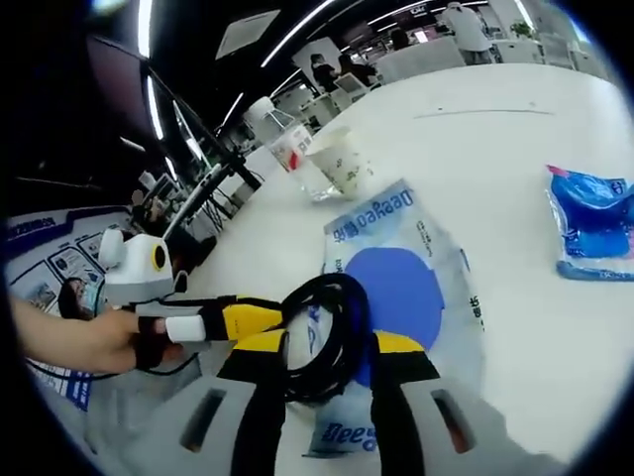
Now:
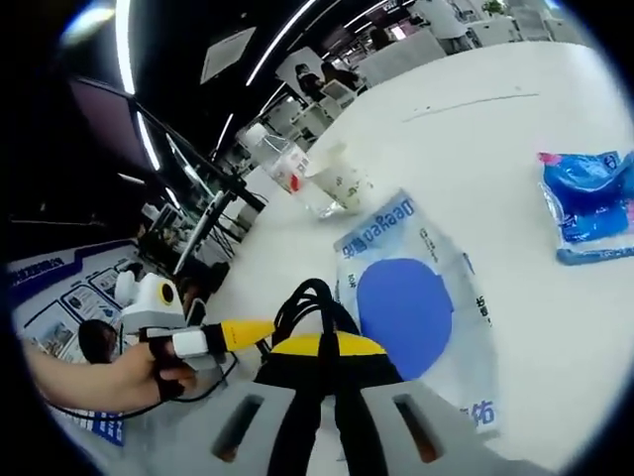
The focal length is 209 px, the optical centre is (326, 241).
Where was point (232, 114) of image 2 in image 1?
[242, 93]
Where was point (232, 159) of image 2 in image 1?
[236, 138]
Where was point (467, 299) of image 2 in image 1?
[459, 298]
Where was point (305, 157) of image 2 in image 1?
[308, 136]
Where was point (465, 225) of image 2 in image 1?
[464, 223]
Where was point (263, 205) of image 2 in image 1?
[259, 184]
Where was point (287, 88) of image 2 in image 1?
[301, 75]
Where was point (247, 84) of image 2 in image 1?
[261, 66]
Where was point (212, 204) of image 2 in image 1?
[208, 176]
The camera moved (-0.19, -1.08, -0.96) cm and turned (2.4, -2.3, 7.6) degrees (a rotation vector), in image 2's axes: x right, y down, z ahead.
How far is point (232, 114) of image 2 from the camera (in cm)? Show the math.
Same point in image 1: (242, 93)
Lens distortion: too large to triangulate
Depth ≈ 421.8 cm
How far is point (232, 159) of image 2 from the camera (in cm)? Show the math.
Same point in image 1: (236, 138)
Lens distortion: too large to triangulate
Depth ≈ 480.1 cm
